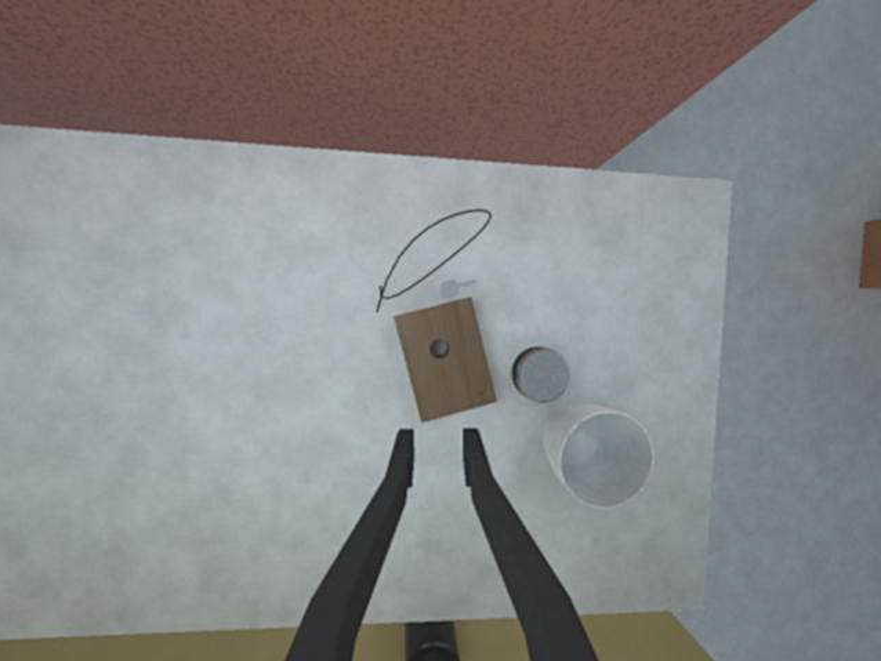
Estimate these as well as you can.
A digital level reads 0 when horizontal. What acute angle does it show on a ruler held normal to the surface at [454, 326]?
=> 90 degrees
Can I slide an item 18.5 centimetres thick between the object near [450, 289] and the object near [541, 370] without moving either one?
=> nope
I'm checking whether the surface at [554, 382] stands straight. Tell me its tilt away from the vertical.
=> 90 degrees
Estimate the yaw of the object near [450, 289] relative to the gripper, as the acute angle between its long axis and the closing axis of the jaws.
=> 16 degrees
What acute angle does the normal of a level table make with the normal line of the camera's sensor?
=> 6 degrees
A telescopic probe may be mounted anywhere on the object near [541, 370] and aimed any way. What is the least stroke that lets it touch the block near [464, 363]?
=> 4.0 centimetres
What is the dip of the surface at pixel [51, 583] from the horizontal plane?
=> 0 degrees
